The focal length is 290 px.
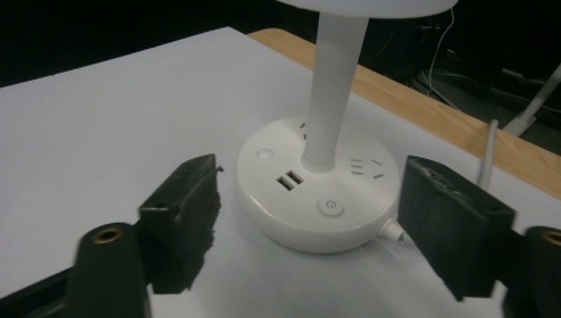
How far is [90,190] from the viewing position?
21.7cm

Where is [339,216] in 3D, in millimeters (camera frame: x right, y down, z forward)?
(36, 34, 171)

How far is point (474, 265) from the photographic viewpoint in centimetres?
6.9

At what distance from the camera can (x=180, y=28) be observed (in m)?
0.455

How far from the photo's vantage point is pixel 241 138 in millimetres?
266

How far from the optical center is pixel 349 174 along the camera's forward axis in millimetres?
195

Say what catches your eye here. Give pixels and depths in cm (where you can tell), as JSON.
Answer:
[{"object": "small round button", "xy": [265, 155], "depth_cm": 20.7}, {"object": "white cord", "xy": [487, 149]}, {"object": "power button", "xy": [330, 207], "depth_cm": 17.6}]

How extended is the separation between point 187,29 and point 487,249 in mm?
500

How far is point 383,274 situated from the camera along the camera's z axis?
177mm

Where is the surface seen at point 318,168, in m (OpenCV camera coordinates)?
(0.026, 0.006, 0.193)

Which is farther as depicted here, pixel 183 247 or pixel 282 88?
pixel 282 88

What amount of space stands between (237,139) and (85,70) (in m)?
0.230

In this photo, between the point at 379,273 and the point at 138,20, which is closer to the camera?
the point at 379,273

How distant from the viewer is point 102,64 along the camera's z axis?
1.174 feet

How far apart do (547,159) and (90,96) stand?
1.560ft

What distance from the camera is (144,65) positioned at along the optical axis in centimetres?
35.8

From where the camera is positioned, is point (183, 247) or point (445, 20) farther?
point (445, 20)
